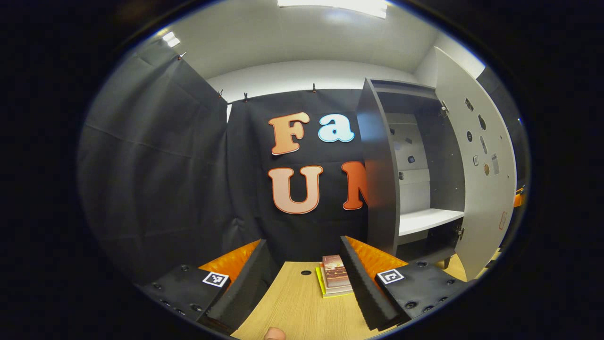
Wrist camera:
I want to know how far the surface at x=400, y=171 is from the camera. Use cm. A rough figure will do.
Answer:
67
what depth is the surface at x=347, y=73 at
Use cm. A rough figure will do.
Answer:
161
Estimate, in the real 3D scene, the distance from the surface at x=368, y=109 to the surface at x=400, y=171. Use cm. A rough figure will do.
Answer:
40
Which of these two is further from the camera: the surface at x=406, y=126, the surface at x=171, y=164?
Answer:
surface at x=406, y=126
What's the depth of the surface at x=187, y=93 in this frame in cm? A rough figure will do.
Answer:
54
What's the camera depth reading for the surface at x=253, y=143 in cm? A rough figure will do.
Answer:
102
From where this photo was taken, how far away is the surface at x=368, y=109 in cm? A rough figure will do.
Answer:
55
